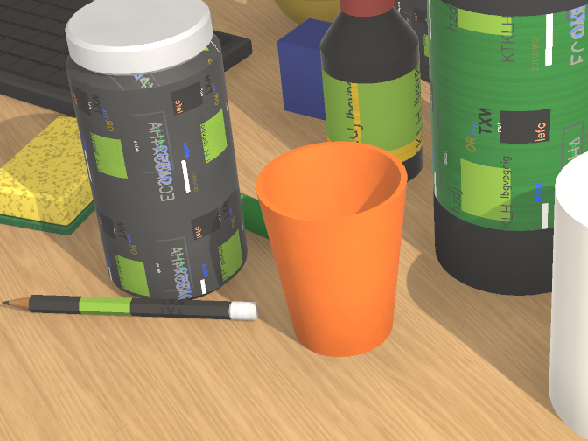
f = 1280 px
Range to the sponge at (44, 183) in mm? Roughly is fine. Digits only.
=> 733
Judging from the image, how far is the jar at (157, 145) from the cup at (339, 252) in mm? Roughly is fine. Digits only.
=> 105
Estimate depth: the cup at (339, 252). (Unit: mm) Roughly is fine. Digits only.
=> 577
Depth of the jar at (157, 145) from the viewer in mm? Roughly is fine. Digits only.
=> 612
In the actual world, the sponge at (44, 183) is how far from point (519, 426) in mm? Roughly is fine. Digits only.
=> 315
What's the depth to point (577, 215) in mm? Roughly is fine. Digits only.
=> 509
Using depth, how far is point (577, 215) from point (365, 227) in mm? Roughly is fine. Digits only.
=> 103
